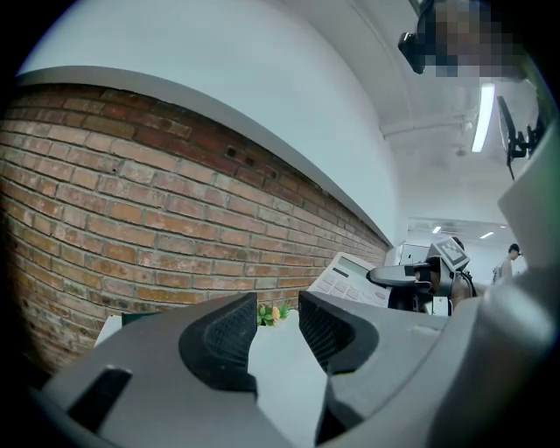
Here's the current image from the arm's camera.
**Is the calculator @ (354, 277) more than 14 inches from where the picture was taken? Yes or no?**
no

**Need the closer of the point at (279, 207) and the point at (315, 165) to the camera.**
point at (315, 165)

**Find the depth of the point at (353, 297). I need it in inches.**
6.8

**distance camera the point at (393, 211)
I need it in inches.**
69.2

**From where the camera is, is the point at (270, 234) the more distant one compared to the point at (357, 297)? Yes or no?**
yes

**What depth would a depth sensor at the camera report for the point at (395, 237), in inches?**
87.6

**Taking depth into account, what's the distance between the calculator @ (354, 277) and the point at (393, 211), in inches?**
91.4

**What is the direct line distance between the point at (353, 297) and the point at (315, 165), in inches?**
18.8

